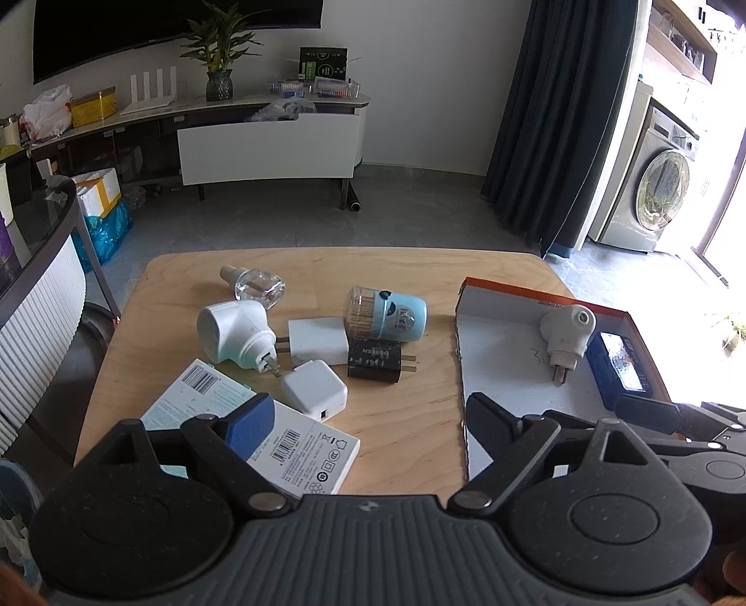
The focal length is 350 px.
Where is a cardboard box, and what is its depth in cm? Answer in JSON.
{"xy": [99, 194], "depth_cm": 85.0}
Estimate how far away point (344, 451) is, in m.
0.220
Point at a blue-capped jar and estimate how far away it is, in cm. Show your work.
Position in the image: (374, 314)
Endpoints: (344, 311), (426, 317)
Apparent size = sqrt((426 - 344)^2 + (317 - 311)^2) = 82 px
Real size: about 7.3 cm
Depth = focal length * real size / apparent size = 350 * 7.3 / 82 = 31.2 cm
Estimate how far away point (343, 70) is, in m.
1.122
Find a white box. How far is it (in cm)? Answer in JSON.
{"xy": [304, 457], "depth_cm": 21.4}
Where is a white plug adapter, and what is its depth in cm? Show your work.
Position in the image: (314, 390)
Endpoints: (297, 367), (329, 417)
Apparent size = sqrt((329 - 297)^2 + (417 - 367)^2) = 59 px
Real size: about 4.6 cm
Depth = focal length * real size / apparent size = 350 * 4.6 / 59 = 27.3 cm
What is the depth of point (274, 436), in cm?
22.2
